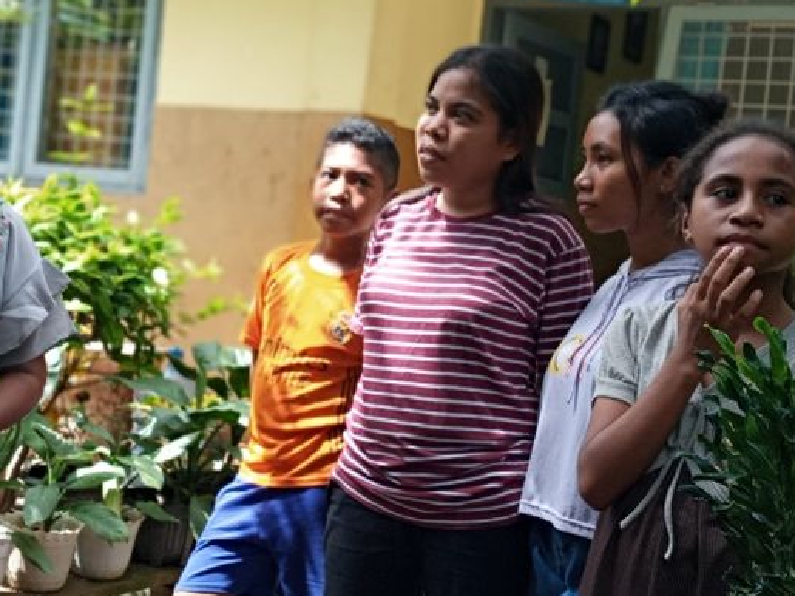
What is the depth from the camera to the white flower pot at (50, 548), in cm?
383.8
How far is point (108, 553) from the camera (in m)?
4.03
